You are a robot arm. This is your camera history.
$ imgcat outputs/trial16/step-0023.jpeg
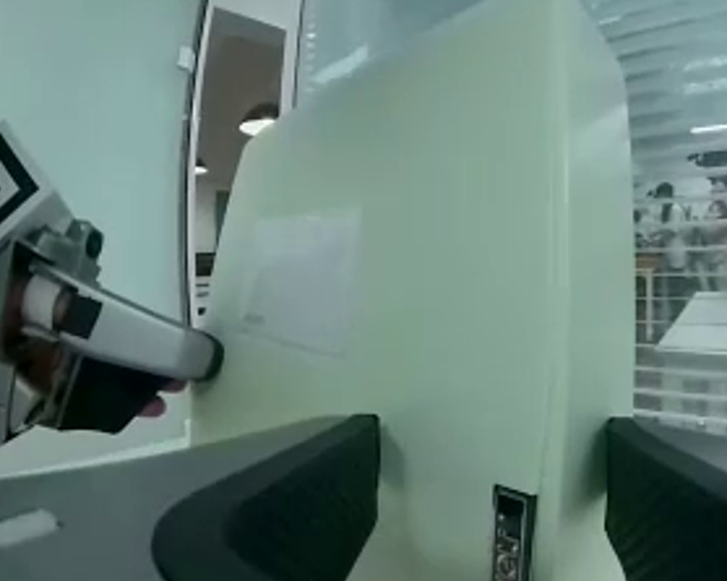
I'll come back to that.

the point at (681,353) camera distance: 27.8 cm
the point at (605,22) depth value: 27.9 cm
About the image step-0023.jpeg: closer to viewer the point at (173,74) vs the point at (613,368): the point at (613,368)
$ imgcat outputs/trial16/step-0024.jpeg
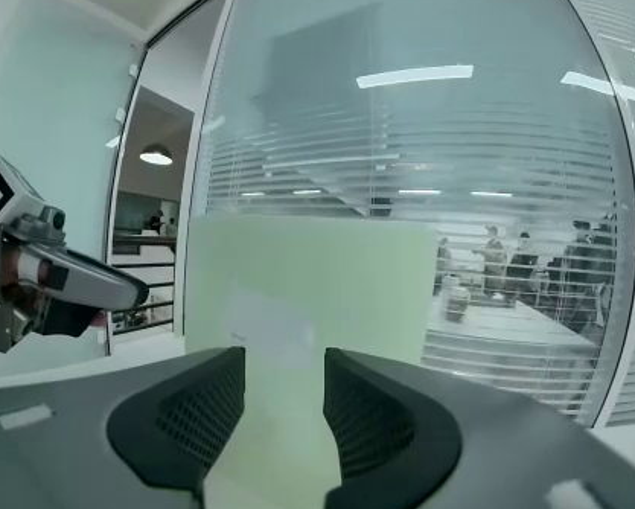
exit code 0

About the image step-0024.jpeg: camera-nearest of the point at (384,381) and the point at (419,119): the point at (384,381)
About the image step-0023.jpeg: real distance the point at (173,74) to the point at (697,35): 160.9 cm
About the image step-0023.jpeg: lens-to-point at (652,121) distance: 26.5 cm
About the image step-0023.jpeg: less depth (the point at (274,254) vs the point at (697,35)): the point at (274,254)
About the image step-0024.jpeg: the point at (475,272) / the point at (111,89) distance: 183.9 cm
